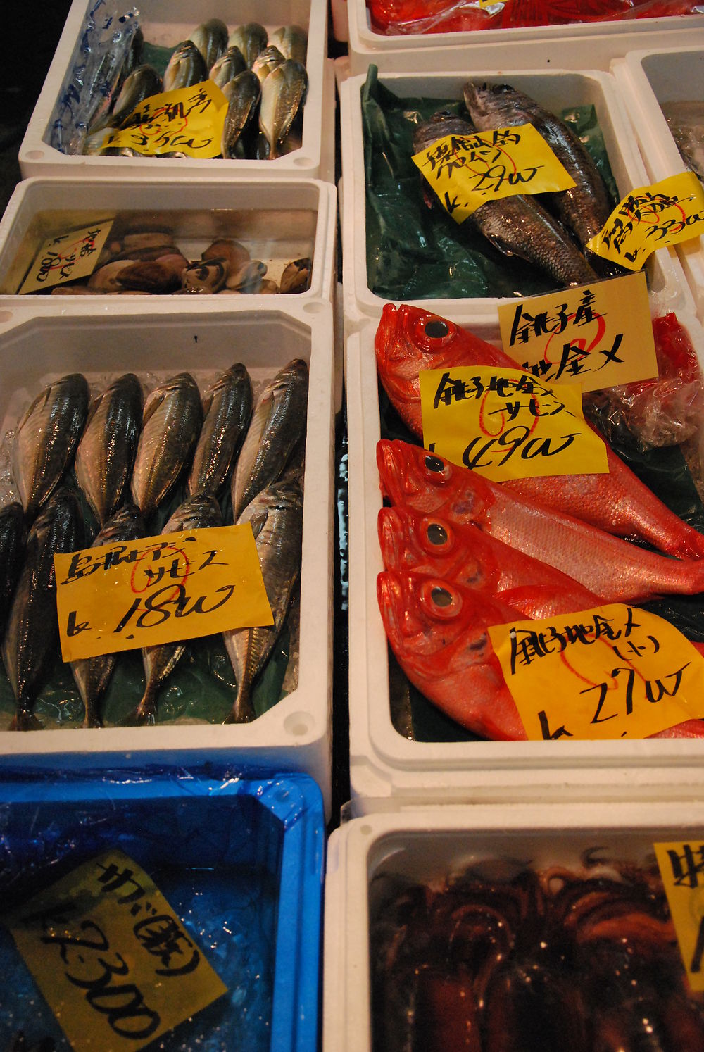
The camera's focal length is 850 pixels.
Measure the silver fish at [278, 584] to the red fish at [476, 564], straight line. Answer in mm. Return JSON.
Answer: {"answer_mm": 187}
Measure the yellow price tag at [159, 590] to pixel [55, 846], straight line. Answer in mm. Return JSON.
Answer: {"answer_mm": 221}
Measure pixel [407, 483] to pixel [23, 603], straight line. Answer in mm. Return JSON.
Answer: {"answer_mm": 372}
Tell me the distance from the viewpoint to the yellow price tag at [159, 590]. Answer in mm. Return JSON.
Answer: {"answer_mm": 751}
